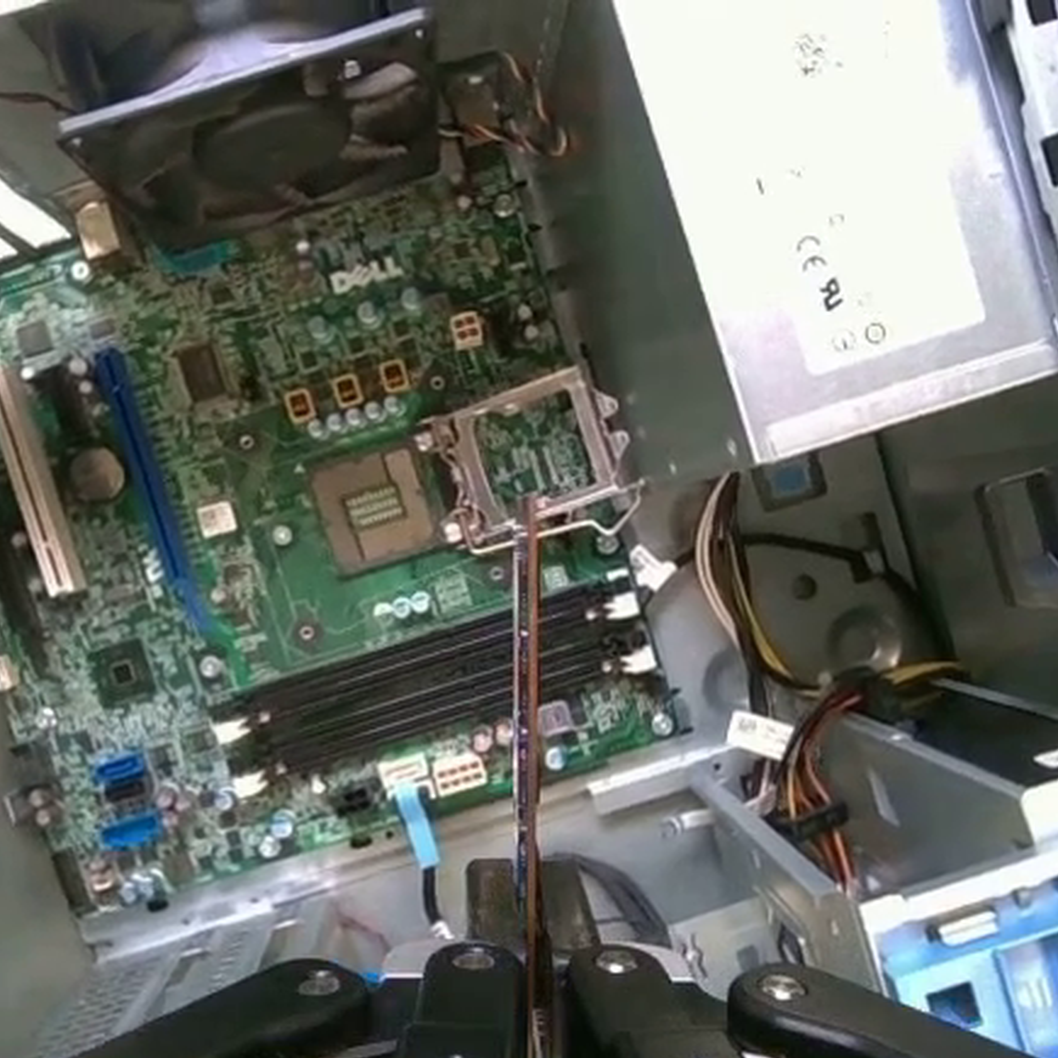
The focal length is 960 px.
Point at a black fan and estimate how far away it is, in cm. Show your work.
Location: (246, 115)
Edge pixels: (63, 136), (436, 98)
Apparent span = sqrt((436 - 63)^2 + (136 - 98)^2) = 375 px
Real span: about 9.7 cm
Distance = focal length * real span / apparent span = 960 * 9.7 / 375 = 24.8 cm
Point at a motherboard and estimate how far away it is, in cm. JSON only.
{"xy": [224, 536], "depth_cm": 36.3}
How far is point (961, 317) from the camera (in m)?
0.220
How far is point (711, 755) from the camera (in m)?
0.372
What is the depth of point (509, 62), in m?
0.290
